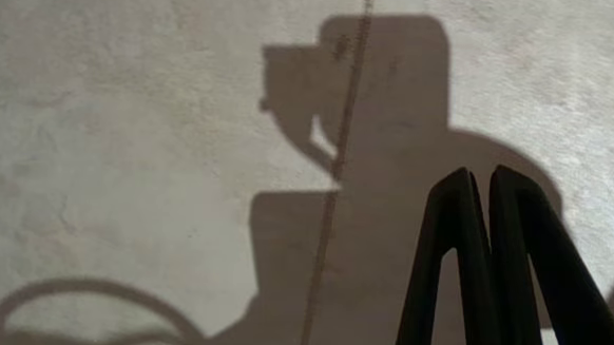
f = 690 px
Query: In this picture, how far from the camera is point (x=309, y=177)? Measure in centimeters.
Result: 26.9 cm
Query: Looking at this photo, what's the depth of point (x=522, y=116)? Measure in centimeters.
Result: 25.0 cm
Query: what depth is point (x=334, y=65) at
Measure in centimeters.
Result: 26.5 cm
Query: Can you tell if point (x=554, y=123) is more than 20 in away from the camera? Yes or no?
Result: no
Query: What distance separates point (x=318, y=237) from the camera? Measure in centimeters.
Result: 27.0 cm
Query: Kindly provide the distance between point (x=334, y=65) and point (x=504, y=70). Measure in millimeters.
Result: 64 mm
